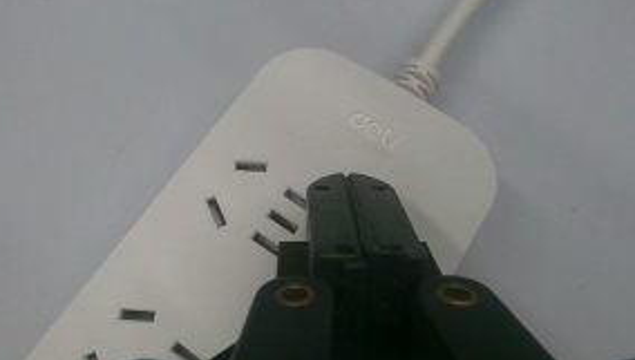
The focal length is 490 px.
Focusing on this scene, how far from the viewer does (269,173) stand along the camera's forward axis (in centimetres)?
11.5

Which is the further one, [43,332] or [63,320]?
[43,332]

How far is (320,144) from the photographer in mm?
118

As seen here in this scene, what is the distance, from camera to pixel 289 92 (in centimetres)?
12.3

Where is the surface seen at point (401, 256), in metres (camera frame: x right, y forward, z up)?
(0.013, 0.074, -0.011)

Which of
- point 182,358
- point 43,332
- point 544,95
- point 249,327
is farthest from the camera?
point 544,95

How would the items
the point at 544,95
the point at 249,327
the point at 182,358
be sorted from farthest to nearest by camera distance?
the point at 544,95
the point at 182,358
the point at 249,327

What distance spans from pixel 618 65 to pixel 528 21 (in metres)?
0.033

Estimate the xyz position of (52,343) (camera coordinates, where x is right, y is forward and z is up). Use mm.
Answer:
(-56, 100, -35)

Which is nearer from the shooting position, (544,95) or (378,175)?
(378,175)

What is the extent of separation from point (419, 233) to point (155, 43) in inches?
4.29

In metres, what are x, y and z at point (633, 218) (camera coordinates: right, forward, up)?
(0.096, 0.151, -0.012)

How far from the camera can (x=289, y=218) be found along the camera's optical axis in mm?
112

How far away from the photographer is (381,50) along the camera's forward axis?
0.545ft

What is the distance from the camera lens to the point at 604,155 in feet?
0.517

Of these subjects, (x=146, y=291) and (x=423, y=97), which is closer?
(x=146, y=291)

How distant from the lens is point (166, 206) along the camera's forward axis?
111mm

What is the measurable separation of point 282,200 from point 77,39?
101mm

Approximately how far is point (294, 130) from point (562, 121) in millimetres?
95

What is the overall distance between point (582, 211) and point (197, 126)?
0.121 meters

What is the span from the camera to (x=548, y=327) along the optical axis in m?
0.138

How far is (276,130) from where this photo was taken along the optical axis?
119mm
